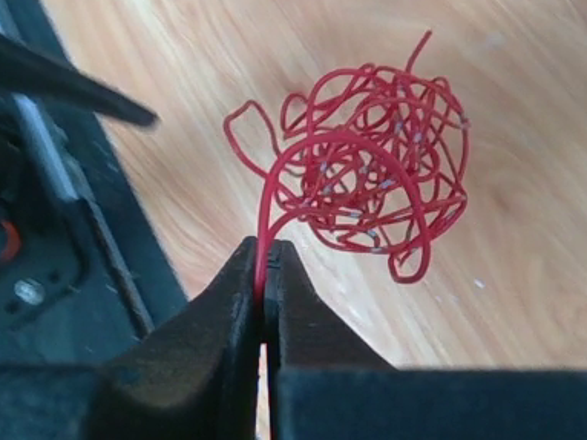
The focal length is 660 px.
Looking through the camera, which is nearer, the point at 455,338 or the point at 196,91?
the point at 455,338

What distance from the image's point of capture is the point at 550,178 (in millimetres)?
320

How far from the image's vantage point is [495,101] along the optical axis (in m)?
0.335

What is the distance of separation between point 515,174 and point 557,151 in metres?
0.022

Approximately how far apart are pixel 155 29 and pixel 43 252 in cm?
15.7

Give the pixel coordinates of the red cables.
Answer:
(365,166)

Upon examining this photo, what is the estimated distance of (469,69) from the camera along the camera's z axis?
34.2cm

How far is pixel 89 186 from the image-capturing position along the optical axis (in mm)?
426

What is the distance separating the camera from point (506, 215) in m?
0.325

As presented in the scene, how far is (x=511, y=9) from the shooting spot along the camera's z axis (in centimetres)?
33.8

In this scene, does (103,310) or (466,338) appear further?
(103,310)

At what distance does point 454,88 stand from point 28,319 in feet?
0.947

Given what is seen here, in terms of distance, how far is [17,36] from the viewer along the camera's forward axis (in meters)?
0.469

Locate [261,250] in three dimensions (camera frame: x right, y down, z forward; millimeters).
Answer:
(-6, 6, 134)

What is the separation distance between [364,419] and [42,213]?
416 millimetres

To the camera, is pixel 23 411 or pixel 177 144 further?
pixel 177 144

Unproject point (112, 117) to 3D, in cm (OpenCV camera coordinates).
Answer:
(-4.4, -2.5, 16.0)

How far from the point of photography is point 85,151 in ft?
1.429
